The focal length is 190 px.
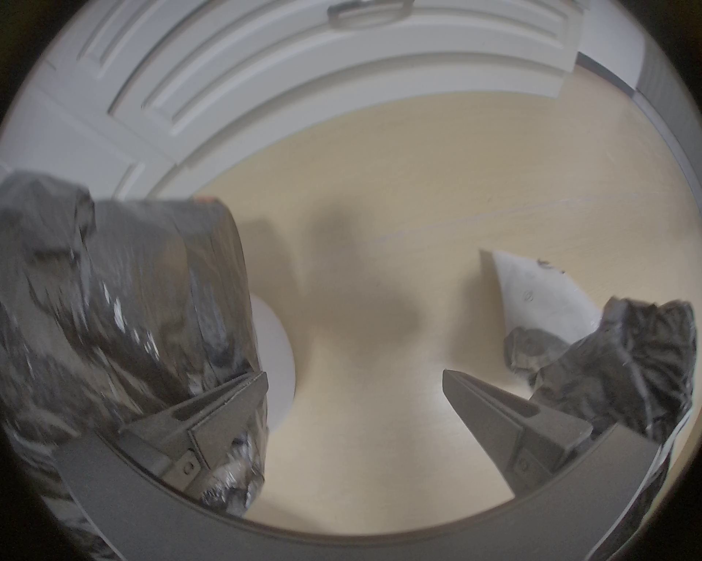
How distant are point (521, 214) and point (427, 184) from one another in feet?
0.36

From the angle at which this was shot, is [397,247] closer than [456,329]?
No

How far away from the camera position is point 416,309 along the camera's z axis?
168mm

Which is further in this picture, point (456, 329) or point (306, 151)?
point (306, 151)

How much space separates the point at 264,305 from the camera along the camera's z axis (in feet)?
0.70

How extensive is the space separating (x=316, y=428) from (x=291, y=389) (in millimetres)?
49

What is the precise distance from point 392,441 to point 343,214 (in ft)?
0.79

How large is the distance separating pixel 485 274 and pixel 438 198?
94mm

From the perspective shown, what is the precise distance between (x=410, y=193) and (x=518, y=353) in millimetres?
186

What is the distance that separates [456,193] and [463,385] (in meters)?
0.19

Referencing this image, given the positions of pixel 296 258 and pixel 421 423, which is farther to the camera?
pixel 296 258

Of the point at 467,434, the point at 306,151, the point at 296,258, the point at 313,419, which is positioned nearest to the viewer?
the point at 467,434

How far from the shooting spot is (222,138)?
0.783 ft

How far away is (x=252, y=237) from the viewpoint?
0.802ft

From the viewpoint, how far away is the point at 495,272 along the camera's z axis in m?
0.15

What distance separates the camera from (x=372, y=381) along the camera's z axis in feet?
0.54

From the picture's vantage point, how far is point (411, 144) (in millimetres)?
210

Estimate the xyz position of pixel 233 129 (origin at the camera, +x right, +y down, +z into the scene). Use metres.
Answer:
(-0.195, -0.252, 0.229)

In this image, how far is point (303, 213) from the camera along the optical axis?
228 mm

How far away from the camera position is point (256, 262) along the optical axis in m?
0.23

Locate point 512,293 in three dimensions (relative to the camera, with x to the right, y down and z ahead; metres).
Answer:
(0.127, 0.010, 0.121)

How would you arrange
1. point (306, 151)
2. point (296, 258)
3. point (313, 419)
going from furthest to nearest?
point (306, 151), point (296, 258), point (313, 419)

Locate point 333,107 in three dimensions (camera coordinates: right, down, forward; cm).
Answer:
(-2.7, -28.2, 24.1)
